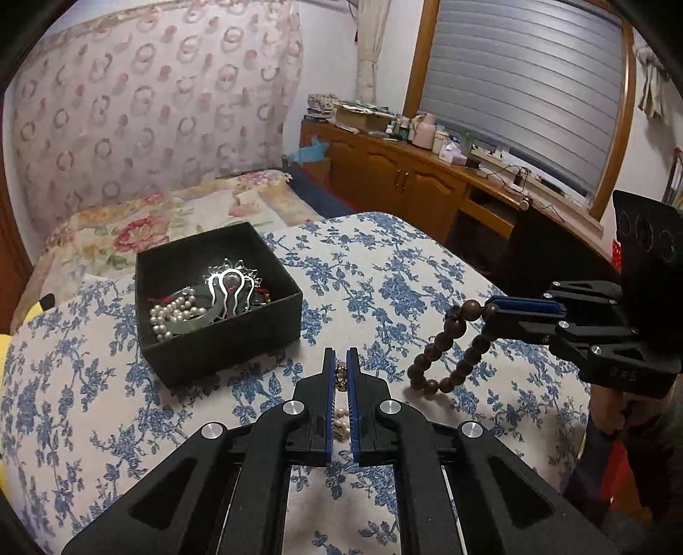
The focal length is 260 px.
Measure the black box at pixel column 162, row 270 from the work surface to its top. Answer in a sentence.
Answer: It stands 5.6 cm high.
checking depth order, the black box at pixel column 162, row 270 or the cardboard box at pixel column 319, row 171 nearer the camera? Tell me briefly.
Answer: The black box, I think.
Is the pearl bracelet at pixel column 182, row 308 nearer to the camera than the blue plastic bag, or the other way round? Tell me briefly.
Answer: Should be the pearl bracelet.
